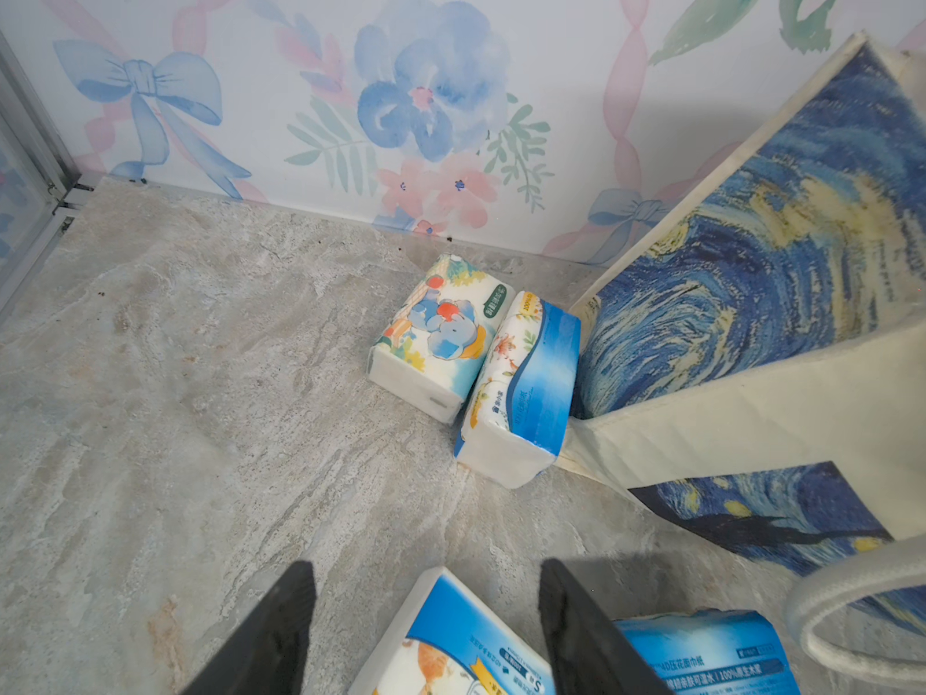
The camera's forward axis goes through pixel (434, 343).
The elephant-print tissue pack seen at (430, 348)'s position minus the fingertip position, in camera axes x right, y down, z forward, units of centimetres: what is it?
0.2, -5.4, 24.2
